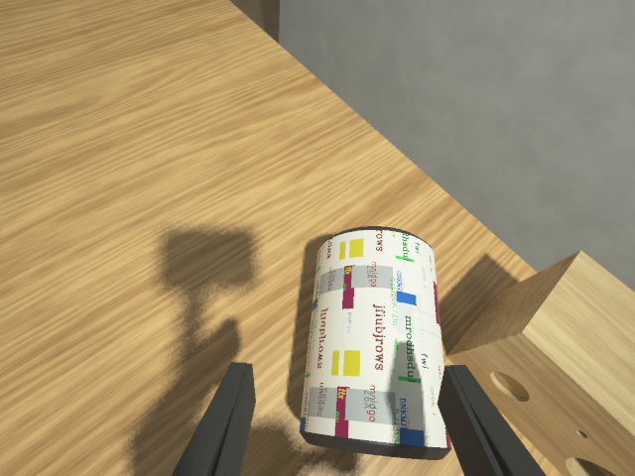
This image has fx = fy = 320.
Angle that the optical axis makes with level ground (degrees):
61 deg
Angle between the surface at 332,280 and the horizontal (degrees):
53 deg
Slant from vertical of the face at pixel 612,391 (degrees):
90 deg
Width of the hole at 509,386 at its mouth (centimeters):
2cm
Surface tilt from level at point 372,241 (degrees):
17 deg
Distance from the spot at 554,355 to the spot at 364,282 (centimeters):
10cm
